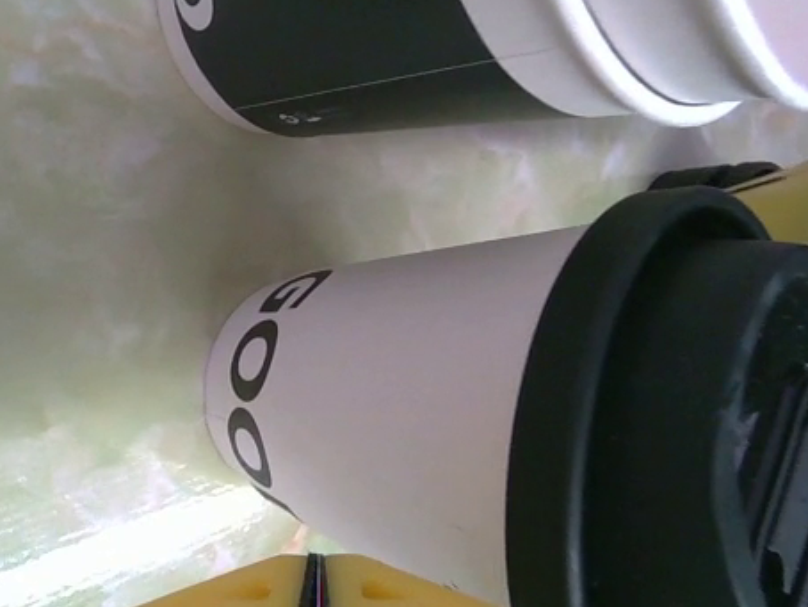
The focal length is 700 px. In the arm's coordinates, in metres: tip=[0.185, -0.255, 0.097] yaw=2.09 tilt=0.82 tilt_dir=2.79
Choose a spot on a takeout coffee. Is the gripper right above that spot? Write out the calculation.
Takeout coffee: pixel (417, 433)
Spot straight below the gripper: (85, 444)
Error right in the image ≈ 0.018 m
Error up in the image ≈ 0.014 m
Image right, in the arm's axes = (cos(yaw), sin(yaw)) = (cos(2.09), sin(2.09)) = (-0.496, 0.868)
Image up, in the arm's axes = (-sin(yaw), cos(yaw)) = (-0.868, -0.496)
Move = error right × image right + error up × image up = 0.018 × (-0.496, 0.868) + 0.014 × (-0.868, -0.496) = (-0.021, 0.009) m
Goal = tip + move = (0.185, -0.255) + (-0.021, 0.009) = (0.164, -0.246) m
Distance to move = √((-0.021)² + 0.009²) = 0.023 m
Lined up (within 0.02 m)? 0.023 ≥ 0.02, so no
